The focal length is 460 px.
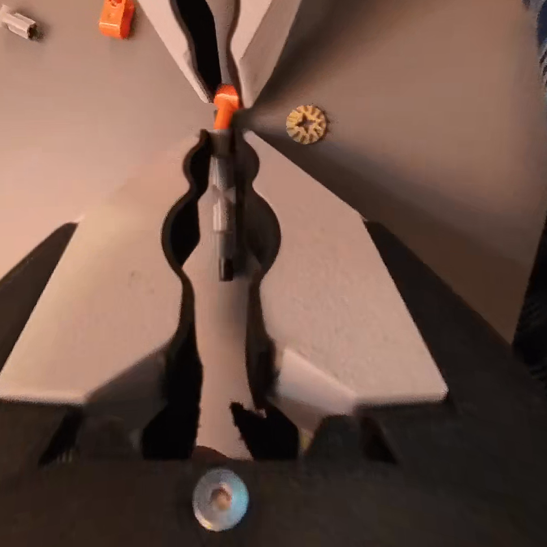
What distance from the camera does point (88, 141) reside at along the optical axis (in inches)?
5.92

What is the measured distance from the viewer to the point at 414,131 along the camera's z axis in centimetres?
14.2

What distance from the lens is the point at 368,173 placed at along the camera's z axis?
146 millimetres

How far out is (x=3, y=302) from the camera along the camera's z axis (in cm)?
7.5

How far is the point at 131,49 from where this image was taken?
0.472ft

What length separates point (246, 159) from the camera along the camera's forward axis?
0.381ft

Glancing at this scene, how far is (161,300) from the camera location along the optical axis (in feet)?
0.255

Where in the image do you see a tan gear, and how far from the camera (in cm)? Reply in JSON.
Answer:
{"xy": [305, 124], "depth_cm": 14.3}

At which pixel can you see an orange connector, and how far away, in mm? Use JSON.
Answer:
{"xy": [117, 14], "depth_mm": 135}
